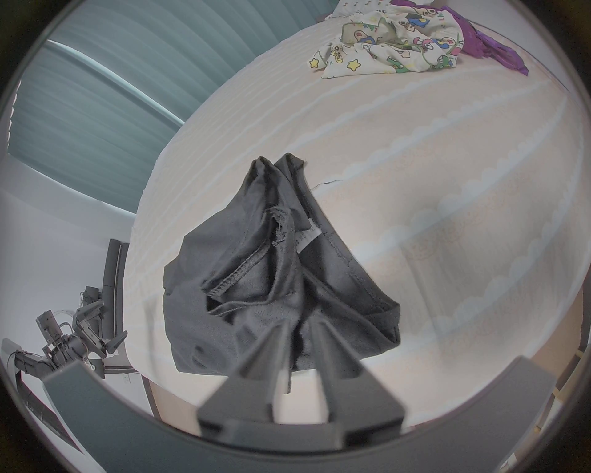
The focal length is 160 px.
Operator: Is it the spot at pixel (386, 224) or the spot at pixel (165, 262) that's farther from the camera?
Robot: spot at pixel (165, 262)
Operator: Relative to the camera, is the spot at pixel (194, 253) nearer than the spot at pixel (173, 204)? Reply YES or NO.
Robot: YES
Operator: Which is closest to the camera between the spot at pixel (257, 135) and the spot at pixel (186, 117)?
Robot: spot at pixel (257, 135)
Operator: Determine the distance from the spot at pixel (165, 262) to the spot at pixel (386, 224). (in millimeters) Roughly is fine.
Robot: 416
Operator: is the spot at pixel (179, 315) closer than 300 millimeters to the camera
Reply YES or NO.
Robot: YES
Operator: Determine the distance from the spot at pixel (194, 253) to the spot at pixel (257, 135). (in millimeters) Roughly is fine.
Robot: 219
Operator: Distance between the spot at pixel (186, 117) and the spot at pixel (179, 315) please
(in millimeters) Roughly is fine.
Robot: 1674
